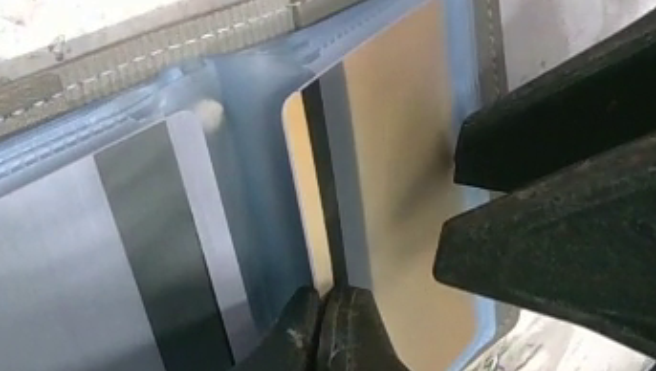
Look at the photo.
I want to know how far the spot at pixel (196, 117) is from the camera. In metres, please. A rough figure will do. About 0.13 m.
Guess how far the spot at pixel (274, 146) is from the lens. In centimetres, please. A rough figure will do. About 14 cm.
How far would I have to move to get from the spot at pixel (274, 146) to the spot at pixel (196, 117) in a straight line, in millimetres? About 16 mm.
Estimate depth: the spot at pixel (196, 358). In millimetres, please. About 140 mm.
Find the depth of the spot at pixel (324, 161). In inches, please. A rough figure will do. About 6 in.
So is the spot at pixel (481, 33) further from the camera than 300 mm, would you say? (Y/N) N.
